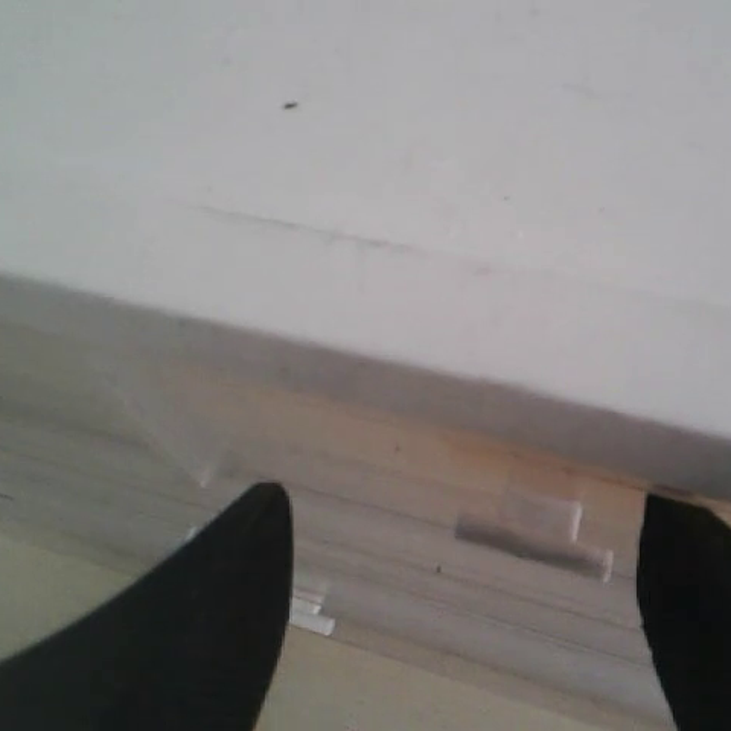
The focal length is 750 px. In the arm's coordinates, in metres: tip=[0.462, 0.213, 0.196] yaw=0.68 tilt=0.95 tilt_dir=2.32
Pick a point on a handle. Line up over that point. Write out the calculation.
Handle: pixel (530, 538)
Spot straight below the gripper: (512, 715)
Error right in the picture ≈ 0.009 m
Error up in the picture ≈ 0.007 m
Picture right, in the arm's axes = (cos(yaw), sin(yaw)) = (cos(0.68), sin(0.68)) = (0.778, 0.629)
Picture up, in the arm's axes = (-sin(yaw), cos(yaw)) = (-0.629, 0.778)
Move = error right × picture right + error up × picture up = 0.009 × (0.778, 0.629) + 0.007 × (-0.629, 0.778) = (0.003, 0.011) m
Goal = tip + move = (0.462, 0.213) + (0.003, 0.011) = (0.465, 0.224) m
Distance to move = √(0.003² + 0.011²) = 0.011 m
Lined up before the move (within 0.02 m)? 0.011 < 0.02, so yes
